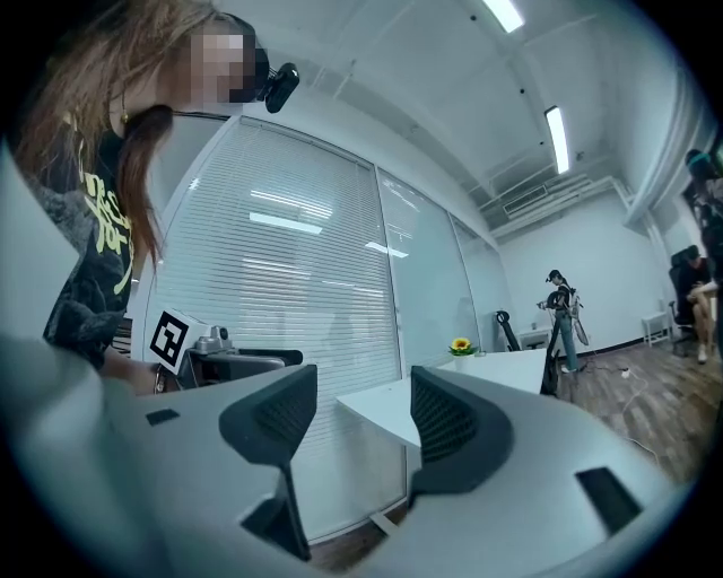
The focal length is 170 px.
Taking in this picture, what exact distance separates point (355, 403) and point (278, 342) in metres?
0.36

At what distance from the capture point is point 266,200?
71.9cm

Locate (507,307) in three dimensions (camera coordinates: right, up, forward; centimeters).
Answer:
(252.9, -41.3, 242.3)

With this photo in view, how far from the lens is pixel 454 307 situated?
4.281 feet

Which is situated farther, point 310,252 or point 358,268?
point 358,268

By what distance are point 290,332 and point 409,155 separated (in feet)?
7.61

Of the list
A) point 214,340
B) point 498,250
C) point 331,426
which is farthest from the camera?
point 498,250

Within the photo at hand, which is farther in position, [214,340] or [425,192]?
[425,192]

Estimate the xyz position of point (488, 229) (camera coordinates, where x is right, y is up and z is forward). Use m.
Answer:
(2.641, 1.137, 3.004)

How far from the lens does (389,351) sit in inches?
32.98

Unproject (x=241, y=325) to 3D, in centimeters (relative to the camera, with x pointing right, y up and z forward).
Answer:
(-44.3, -15.3, 53.8)

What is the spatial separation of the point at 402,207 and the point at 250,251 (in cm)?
115.7

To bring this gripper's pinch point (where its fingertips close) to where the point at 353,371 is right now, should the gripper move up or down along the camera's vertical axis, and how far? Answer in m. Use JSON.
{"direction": "down", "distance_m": 0.341}

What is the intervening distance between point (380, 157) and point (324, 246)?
117.2 centimetres

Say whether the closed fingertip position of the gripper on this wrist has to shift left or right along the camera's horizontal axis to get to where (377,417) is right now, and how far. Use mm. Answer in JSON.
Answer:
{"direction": "right", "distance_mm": 52}

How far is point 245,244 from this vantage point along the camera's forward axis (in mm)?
621

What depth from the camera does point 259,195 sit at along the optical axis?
2.314 ft

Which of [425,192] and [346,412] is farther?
[425,192]

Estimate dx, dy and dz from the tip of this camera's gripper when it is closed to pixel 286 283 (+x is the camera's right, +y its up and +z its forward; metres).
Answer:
(-0.309, 0.053, 0.567)

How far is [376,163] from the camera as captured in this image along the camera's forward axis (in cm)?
128.3

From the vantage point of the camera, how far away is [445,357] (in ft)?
3.51

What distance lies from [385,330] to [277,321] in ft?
1.73

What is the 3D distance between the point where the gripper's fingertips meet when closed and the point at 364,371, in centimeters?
72.4

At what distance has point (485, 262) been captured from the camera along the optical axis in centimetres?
219.9

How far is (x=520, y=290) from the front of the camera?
2.70 metres

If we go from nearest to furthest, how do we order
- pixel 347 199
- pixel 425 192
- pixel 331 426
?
1. pixel 331 426
2. pixel 347 199
3. pixel 425 192

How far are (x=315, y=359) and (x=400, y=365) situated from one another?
0.44m
